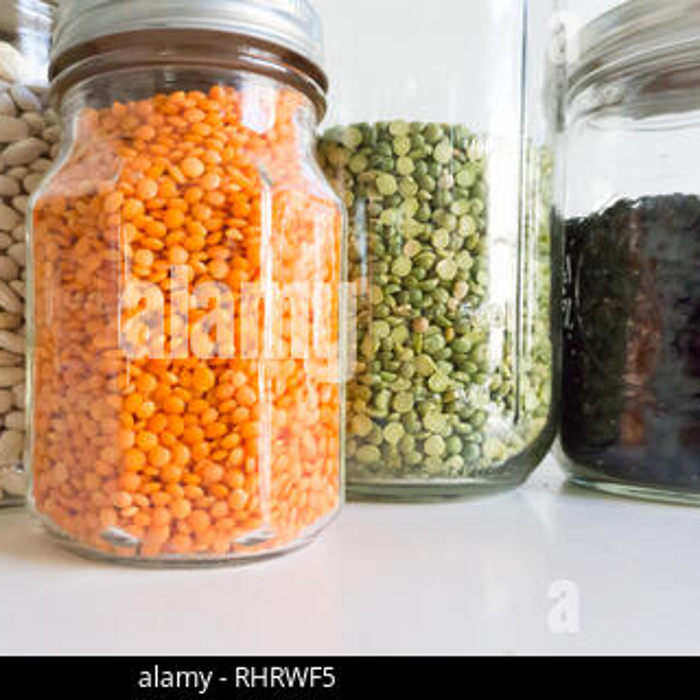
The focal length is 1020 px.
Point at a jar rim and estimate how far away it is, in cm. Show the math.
Position in the image: (187, 60)
Edges: (55, 57), (324, 73)
Size in the image = √((324 - 55)² + (73 - 57)²) = 269 px
Real size ≈ 7.0 cm
Distance = focal length · real size / size in the image = 1020 · 7.0 / 269 = 26.5 cm
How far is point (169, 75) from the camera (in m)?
0.267
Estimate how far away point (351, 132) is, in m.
0.316
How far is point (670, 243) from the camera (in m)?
0.325
